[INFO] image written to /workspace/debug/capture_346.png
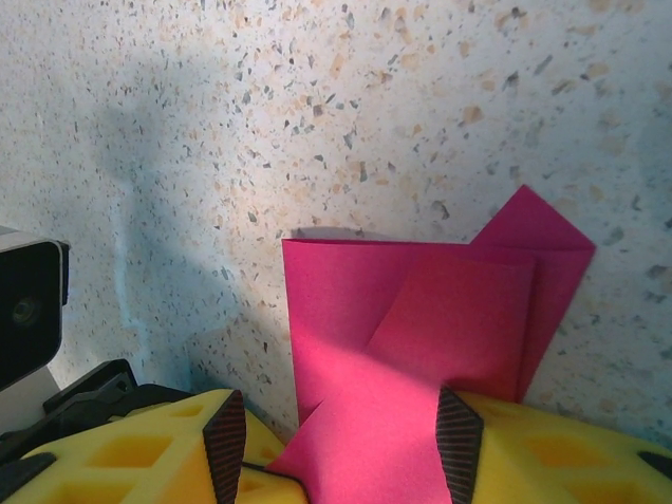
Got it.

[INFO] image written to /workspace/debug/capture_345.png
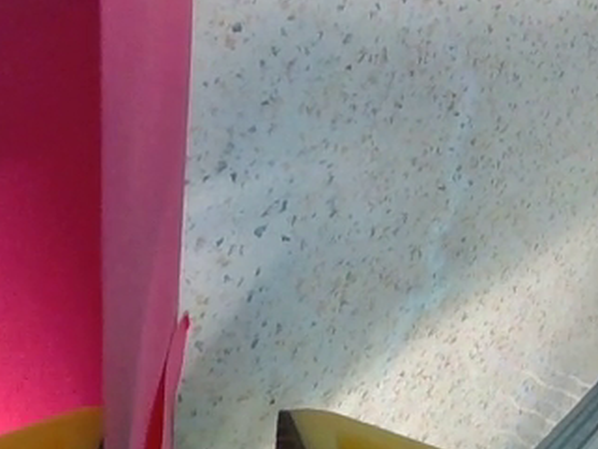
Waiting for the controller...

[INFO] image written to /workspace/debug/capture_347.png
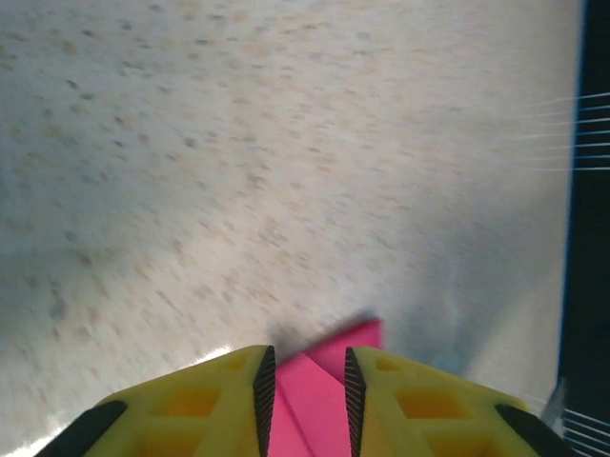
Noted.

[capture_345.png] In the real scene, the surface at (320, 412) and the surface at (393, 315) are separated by seven inches, point to point.
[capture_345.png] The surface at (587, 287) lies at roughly eighteen inches from the camera.
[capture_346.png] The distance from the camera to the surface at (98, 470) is two inches.
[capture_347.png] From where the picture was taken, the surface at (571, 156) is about twenty-one inches away.
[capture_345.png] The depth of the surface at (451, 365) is thirteen inches.
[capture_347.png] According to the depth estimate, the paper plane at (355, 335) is eight inches from the camera.
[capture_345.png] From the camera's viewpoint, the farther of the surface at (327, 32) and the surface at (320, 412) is the surface at (327, 32).
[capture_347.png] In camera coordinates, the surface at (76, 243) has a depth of four inches.
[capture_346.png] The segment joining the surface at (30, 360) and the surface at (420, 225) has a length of five inches.
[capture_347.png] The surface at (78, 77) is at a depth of four inches.
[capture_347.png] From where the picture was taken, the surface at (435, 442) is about two inches away.
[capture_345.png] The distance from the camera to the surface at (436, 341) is twelve inches.
